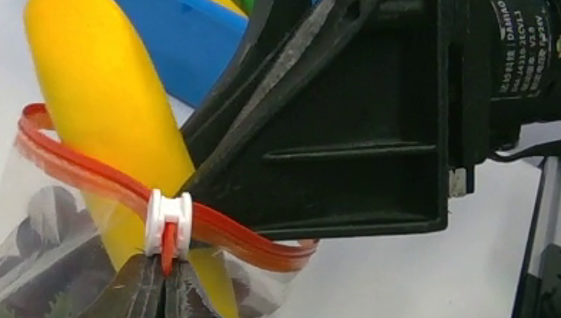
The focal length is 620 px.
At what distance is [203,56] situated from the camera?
1.959 feet

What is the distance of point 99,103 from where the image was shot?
182 millimetres

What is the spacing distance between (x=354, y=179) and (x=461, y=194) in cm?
3.8

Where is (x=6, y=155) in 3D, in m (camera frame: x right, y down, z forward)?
(-0.237, -0.004, 0.510)

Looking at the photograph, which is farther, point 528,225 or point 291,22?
point 528,225

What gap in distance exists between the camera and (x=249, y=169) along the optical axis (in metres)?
0.184

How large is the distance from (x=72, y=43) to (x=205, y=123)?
0.055m

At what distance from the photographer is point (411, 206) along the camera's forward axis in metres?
0.196

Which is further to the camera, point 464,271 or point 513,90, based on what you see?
point 464,271

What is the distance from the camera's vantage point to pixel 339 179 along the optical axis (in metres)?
0.192

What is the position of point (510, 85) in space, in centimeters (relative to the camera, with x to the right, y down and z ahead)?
(7.3, -2.4, 21.7)

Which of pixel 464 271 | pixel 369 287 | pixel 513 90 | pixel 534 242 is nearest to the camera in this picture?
pixel 513 90

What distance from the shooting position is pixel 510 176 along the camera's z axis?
2.446ft

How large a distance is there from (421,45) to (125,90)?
0.087m

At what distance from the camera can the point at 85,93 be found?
0.597 ft

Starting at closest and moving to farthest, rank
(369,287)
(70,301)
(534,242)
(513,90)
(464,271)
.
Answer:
(70,301)
(513,90)
(369,287)
(464,271)
(534,242)

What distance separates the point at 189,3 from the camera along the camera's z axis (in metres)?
0.564

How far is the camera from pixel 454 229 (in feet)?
2.071

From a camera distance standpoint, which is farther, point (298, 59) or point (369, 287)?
point (369, 287)

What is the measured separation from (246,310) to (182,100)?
481 mm

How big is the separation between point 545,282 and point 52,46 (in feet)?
1.722

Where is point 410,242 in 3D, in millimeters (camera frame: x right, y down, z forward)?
(116, 78, 593)

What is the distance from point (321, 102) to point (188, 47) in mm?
437
